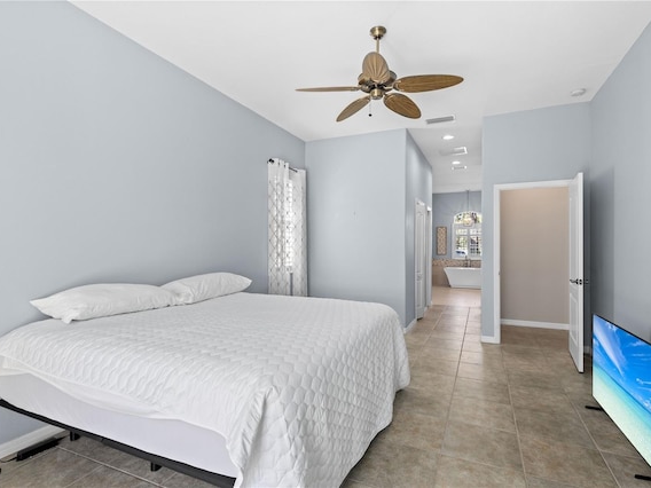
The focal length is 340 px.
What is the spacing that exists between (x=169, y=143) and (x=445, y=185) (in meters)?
7.89

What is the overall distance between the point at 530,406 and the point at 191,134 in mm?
3780

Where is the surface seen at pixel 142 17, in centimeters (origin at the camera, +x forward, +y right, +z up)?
(252, -135, 167)

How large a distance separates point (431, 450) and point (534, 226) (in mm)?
4358

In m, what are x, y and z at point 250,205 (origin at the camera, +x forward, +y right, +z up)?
(4.08, -0.90, 0.46)

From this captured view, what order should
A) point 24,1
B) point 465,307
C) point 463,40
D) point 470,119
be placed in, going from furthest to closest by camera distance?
1. point 465,307
2. point 470,119
3. point 463,40
4. point 24,1

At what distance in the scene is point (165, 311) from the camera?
250 cm

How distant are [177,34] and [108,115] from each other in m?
0.83

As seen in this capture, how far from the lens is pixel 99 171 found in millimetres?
2540

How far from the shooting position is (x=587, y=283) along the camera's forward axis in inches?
152

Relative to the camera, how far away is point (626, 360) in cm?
200

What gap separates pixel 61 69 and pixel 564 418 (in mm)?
4307

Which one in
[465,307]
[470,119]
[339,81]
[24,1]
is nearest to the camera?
[24,1]

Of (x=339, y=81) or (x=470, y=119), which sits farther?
(x=470, y=119)

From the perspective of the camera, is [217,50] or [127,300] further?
[217,50]

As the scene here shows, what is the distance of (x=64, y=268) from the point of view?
232 cm

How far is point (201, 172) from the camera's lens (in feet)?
11.2

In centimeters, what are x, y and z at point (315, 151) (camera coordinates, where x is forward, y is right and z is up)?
(528, -15, 144)

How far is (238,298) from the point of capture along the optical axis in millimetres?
3148

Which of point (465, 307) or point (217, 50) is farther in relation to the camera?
point (465, 307)

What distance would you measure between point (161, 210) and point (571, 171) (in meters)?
4.49

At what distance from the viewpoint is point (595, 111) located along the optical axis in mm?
3668

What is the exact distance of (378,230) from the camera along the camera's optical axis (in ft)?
15.9
